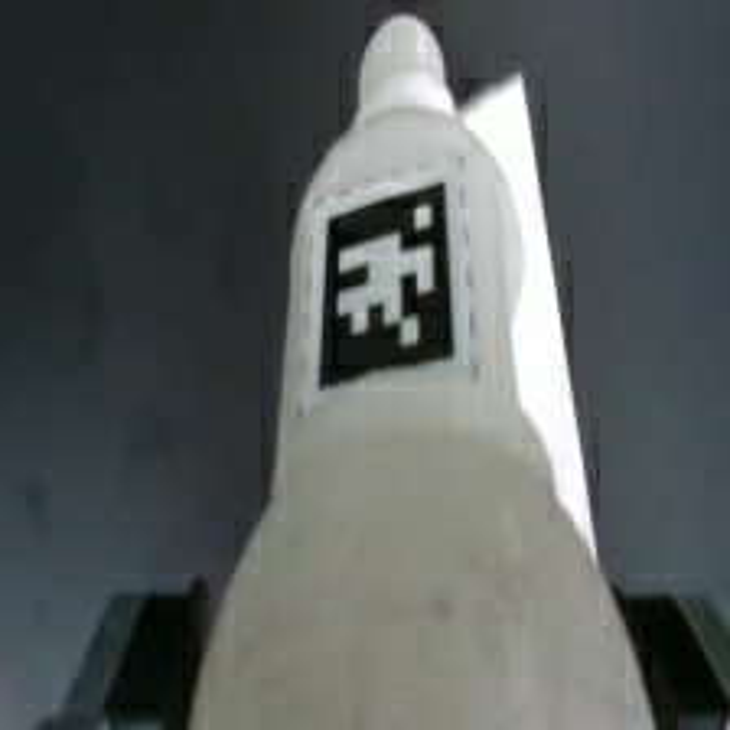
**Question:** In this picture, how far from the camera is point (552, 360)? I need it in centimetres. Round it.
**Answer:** The z-distance from the camera to point (552, 360) is 18 centimetres.

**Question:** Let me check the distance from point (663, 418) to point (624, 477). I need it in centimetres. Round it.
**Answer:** From point (663, 418) to point (624, 477) it is 2 centimetres.

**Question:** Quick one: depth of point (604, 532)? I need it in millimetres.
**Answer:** The camera sees point (604, 532) at a depth of 223 millimetres.

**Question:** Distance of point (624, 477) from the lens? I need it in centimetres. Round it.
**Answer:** Measured from the camera, point (624, 477) is 22 centimetres away.

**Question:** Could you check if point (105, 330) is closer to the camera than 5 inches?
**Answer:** No.

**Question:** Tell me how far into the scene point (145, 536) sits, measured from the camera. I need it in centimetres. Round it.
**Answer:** Along the camera's viewing axis, point (145, 536) is 19 centimetres out.

